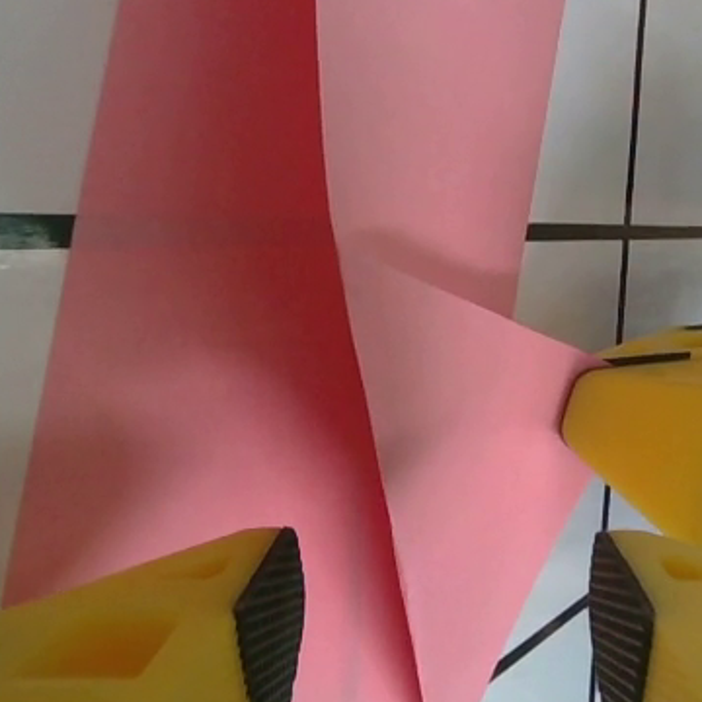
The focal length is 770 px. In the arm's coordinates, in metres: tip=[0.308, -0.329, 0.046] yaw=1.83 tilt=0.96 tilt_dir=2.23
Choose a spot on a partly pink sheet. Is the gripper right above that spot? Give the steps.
Partly pink sheet: at (289, 348)
Going straight down, the gripper lands at: (254, 492)
Offset right in the image ≈ 0.008 m
Offset up in the image ≈ 0.021 m
Image right, in the arm's axes = (cos(yaw), sin(yaw)) = (cos(1.83), sin(1.83)) = (-0.256, 0.967)
Image up, in the arm's axes = (-sin(yaw), cos(yaw)) = (-0.967, -0.256)
Move = offset right × image right + offset up × image up = 0.008 × (-0.256, 0.967) + 0.021 × (-0.967, -0.256) = (-0.022, 0.002) m
New position = tip + move = (0.308, -0.329) + (-0.022, 0.002) = (0.286, -0.327) m
Distance to move = √((-0.022)² + 0.002²) = 0.022 m
Lined up (within 0.02 m)? 0.022 ≥ 0.02, so no
